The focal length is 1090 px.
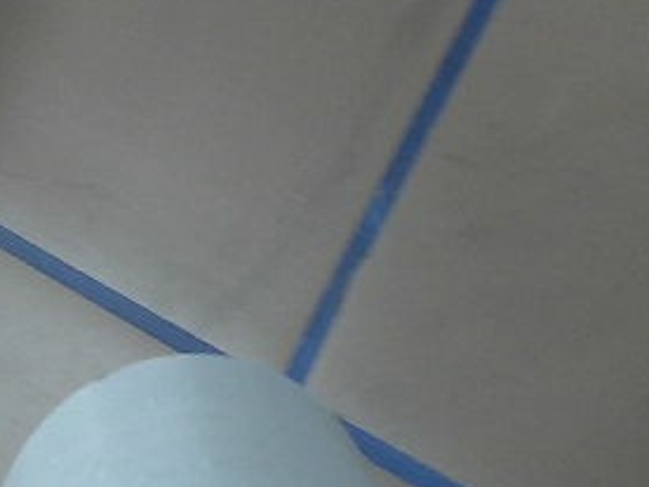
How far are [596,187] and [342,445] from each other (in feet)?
0.957

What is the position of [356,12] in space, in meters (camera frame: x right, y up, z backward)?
(0.013, 0.099, -0.484)

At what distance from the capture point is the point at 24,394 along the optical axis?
0.495m

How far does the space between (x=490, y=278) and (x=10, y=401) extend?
225mm

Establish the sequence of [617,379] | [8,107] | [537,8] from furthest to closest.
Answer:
[8,107]
[537,8]
[617,379]

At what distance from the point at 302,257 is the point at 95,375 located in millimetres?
109

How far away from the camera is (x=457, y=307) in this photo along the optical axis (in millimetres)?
447

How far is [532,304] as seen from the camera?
43.9 cm

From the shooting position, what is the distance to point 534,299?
439 mm

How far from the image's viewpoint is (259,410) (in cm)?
16.6

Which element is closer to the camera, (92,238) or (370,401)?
(370,401)

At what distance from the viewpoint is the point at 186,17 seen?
0.507m

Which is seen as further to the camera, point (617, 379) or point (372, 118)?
point (372, 118)

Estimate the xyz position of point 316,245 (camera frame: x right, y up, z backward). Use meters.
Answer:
(-0.004, -0.001, -0.469)

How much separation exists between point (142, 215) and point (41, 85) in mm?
89

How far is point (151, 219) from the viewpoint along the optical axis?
0.493m

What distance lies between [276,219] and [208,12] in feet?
0.344

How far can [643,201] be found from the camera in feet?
1.427

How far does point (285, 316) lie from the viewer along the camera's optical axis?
18.36 inches

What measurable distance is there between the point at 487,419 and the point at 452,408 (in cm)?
1.4

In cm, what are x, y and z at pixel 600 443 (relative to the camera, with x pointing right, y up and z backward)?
(10.1, -7.5, -42.2)

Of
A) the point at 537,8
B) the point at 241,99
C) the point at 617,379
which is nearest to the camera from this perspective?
the point at 617,379

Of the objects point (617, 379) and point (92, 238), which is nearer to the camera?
point (617, 379)
